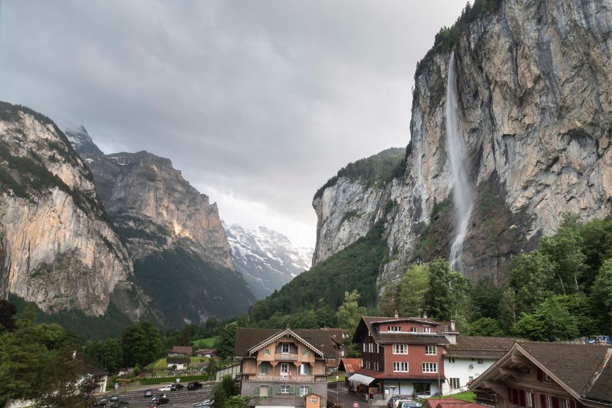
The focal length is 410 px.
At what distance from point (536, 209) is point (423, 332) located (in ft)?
138

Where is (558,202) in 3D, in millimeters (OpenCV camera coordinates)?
(44931, -181, 73750)

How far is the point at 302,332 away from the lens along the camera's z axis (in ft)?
207

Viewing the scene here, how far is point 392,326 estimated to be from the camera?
50969 mm

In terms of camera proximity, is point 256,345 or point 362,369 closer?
point 256,345

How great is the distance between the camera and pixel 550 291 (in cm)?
5534

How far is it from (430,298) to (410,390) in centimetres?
2251

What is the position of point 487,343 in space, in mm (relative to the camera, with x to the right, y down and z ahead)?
(21317, 16297, 48594)

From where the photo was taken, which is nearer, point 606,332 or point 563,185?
point 606,332

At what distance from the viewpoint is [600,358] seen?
1477cm

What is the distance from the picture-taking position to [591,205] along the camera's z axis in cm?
6762

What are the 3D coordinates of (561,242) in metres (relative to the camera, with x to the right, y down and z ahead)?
(35.25, 5.30, 57.25)

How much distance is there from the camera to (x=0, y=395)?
4231cm

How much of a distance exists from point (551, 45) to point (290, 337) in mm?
69627

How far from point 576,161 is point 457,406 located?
221 ft

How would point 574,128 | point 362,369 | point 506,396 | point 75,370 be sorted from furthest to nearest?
point 574,128 → point 362,369 → point 75,370 → point 506,396

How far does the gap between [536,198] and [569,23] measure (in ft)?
101

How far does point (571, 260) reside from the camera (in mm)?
54969

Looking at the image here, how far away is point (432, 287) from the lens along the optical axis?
220ft

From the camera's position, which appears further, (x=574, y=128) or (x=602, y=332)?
(x=574, y=128)

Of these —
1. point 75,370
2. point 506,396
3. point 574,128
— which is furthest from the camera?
point 574,128

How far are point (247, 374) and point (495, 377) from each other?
3165 cm

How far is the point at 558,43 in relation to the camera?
241ft
